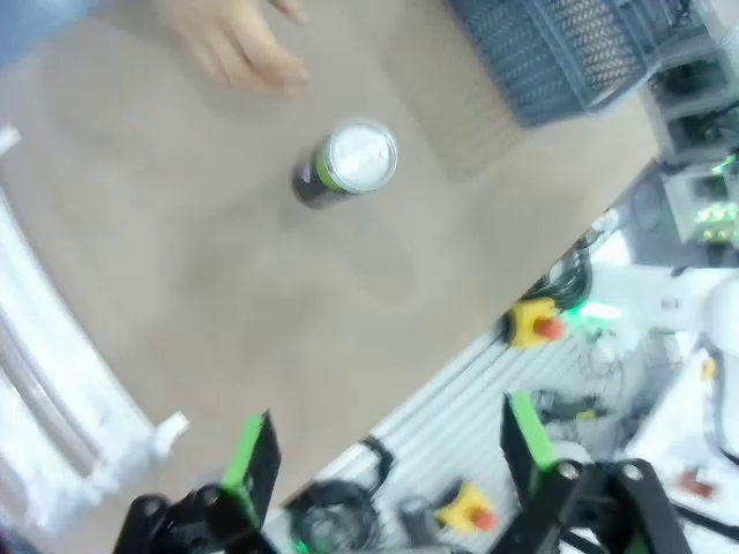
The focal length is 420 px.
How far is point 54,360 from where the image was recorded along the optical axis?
1.070 feet

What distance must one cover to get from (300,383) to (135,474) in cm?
21.4

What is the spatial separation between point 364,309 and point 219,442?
21.5cm

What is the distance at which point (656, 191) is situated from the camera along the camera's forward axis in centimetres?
211.1

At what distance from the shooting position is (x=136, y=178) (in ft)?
1.153

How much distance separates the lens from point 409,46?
0.441m

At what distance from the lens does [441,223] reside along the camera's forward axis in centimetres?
48.3

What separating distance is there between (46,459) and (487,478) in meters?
0.718

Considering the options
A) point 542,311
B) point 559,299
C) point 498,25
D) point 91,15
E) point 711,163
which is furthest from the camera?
point 711,163

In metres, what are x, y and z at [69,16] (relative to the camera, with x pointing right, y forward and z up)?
(-0.339, 0.288, 0.310)

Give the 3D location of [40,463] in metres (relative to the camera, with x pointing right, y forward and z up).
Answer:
(-0.360, 0.317, -0.176)

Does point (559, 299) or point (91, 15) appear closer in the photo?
point (91, 15)

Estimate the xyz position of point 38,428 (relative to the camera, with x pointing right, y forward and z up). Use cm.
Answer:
(-35.6, 31.9, -13.7)

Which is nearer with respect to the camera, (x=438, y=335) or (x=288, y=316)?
(x=288, y=316)

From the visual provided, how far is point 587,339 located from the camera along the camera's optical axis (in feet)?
2.595

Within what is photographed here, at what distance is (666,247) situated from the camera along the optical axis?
7.156 ft

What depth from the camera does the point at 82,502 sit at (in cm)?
33.7

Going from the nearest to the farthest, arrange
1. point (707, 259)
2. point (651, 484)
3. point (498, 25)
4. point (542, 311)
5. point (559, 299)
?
point (651, 484) → point (498, 25) → point (542, 311) → point (559, 299) → point (707, 259)

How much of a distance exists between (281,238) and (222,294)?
0.083m

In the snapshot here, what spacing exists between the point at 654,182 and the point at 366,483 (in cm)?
246.1

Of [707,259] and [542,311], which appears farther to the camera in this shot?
[707,259]

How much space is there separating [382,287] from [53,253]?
355 mm

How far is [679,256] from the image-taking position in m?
2.244
